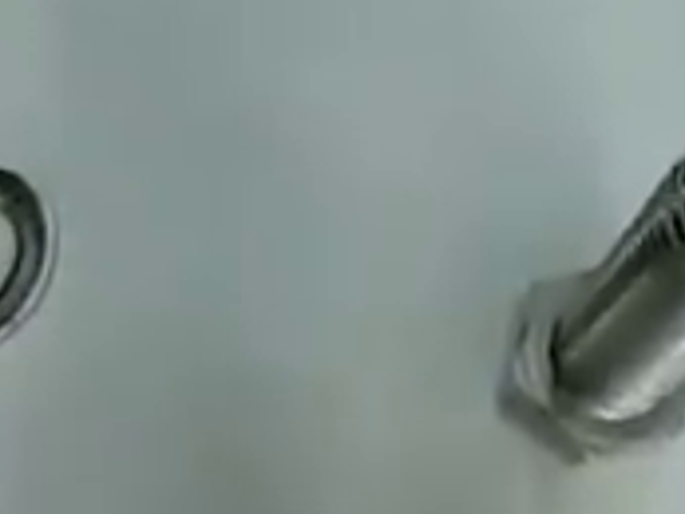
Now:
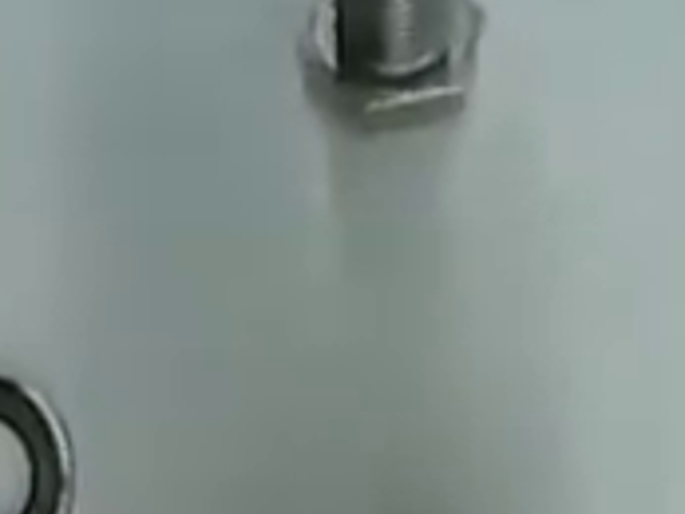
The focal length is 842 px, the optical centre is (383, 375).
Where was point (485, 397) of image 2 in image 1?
out of view
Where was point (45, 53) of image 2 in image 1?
[174, 337]
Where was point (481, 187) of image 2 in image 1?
out of view
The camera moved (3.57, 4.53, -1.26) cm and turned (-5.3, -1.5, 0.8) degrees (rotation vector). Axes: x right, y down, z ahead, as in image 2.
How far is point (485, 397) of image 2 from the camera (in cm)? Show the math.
Same point in image 1: out of view, so can't triangulate
Estimated depth ≈ 13.8 cm
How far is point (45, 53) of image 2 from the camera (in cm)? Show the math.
Same point in image 1: (174, 337)
Lens distortion: too large to triangulate
Estimated depth ≈ 14.8 cm
